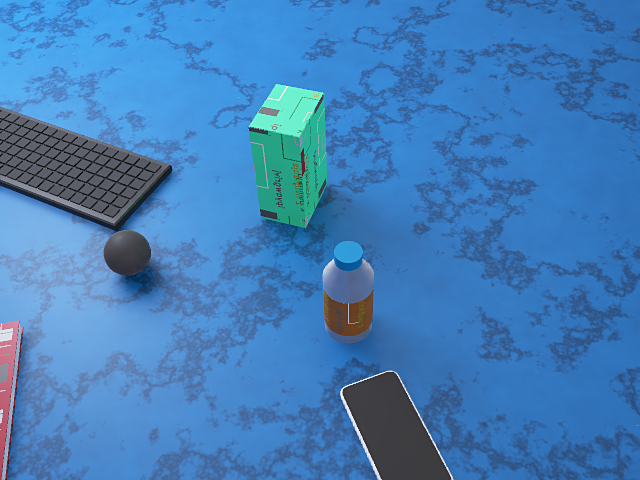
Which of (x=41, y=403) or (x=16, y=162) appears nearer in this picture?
(x=41, y=403)

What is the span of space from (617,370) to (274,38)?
0.788 meters

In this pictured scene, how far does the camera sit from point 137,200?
93.8 cm

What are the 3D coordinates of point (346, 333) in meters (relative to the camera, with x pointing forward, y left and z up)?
(0.776, -0.030, -0.105)

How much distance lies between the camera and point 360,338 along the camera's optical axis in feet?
2.591

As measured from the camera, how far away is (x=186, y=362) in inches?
30.76

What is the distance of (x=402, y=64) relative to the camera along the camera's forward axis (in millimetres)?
1150

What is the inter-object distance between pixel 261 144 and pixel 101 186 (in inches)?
10.55

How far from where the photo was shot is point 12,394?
75.4cm

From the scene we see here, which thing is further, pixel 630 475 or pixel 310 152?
pixel 310 152

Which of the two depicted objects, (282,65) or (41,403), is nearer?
(41,403)

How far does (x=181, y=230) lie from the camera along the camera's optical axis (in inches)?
36.08

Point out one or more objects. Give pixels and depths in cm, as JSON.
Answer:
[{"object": "bottle", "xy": [348, 294], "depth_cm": 72.4}, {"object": "keyboard", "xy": [75, 170], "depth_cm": 97.6}]

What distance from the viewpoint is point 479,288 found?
2.748 feet

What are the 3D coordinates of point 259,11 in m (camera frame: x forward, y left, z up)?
(1.275, 0.112, 0.422)

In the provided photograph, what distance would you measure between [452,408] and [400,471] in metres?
0.095

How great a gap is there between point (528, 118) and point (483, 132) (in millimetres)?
79

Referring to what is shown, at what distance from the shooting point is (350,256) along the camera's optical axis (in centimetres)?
70.9
